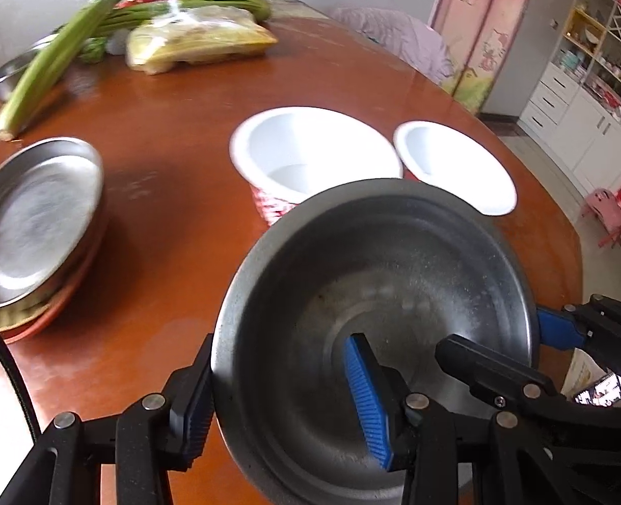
| lens-to-point (371,235) distance | 13 cm |
| point (172,273) distance from viewpoint | 19 cm |
| farther of point (505,277) and point (278,127) | Point (278,127) |
| point (198,332) / point (345,284) distance | 9 cm |
